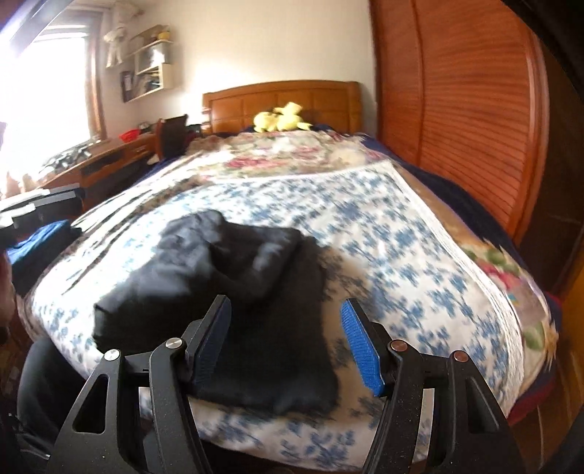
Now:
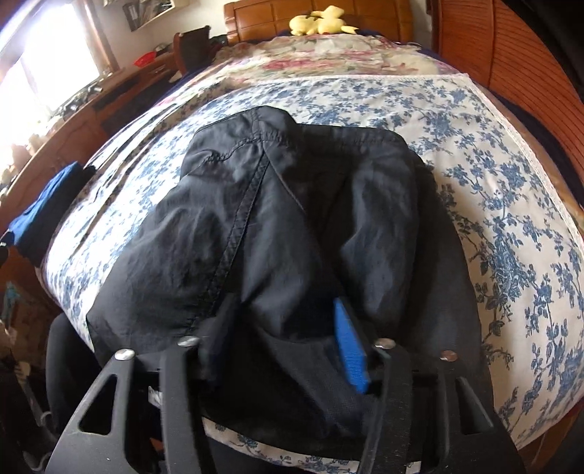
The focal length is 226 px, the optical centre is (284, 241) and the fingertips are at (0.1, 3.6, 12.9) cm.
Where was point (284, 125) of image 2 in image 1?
[220, 226]
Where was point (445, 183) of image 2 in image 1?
[337, 256]
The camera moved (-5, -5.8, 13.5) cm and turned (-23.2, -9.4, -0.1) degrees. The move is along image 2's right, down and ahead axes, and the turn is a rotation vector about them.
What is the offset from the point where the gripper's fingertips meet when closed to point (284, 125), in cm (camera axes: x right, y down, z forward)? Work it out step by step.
Match in image 1: (220, 226)
Lens distortion: too large to triangulate
Depth by eye ≈ 19.3 cm
Right of the camera ≈ -0.1 cm
Down from the camera ≈ -11.0 cm
Offset = (right, down, depth) - fingertips = (-0.1, -11.0, 19.3) - (0.1, 3.6, 12.9) = (-0.2, -14.6, 6.4) cm
Between the fingers? no
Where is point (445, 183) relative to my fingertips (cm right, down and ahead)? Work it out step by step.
Match in image 1: (337, 256)
Lens distortion: too large to triangulate
Depth by eye ≈ 23.5 cm
Right of the camera ≈ 21.3 cm
Down from the camera ≈ -7.7 cm
Offset = (right, down, depth) - fingertips = (21.3, -7.7, 23.5) - (0.1, 3.6, 12.9) = (21.2, -11.3, 10.6) cm
Between the fingers? no
